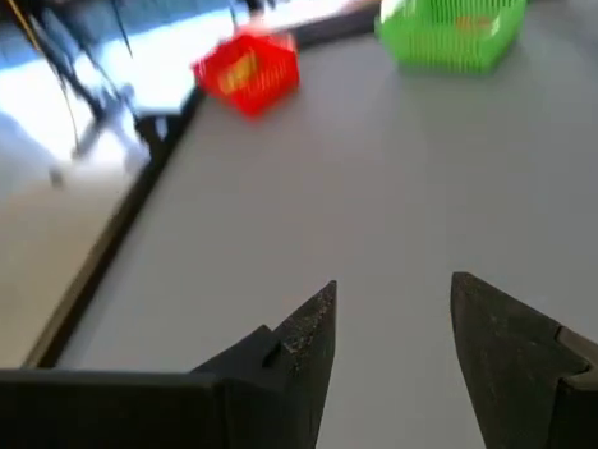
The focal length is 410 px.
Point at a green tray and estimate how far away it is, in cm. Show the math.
Pixel: (467, 33)
Edge pixels: (376, 30), (518, 30)
Span in the image = 518 − 376 = 142 px
Actual span ≈ 16.5 cm
Depth = focal length × actual span ÷ span in the image = 410 × 16.5 ÷ 142 = 47.6 cm
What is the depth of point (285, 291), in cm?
35.5
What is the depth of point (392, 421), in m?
0.264
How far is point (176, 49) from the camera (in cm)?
307.5
